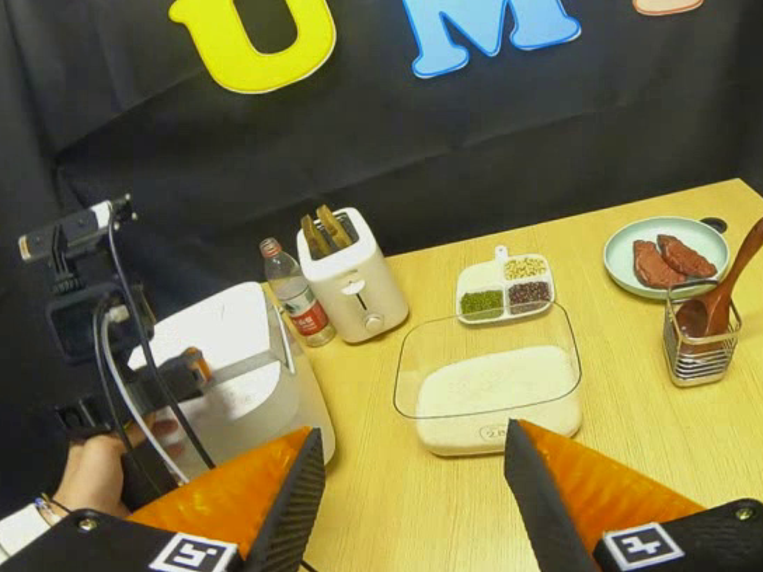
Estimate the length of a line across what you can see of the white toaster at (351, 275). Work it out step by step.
Actual size ≈ 12.2 cm
Edges: (315, 293), (384, 259)
Apparent size = √((384 − 315)² + (293 − 259)²) = 77 px
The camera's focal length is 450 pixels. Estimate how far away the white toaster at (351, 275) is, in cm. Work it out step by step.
Distance = focal length × actual size ÷ apparent size = 450 × 12.2 ÷ 77 = 71.3 cm
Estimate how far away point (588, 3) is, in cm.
72.3
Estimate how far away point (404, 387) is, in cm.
59.6
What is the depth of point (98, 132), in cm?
82.2
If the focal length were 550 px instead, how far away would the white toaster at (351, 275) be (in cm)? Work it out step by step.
Distance = focal length × actual size ÷ apparent size = 550 × 12.2 ÷ 77 = 87.1 cm
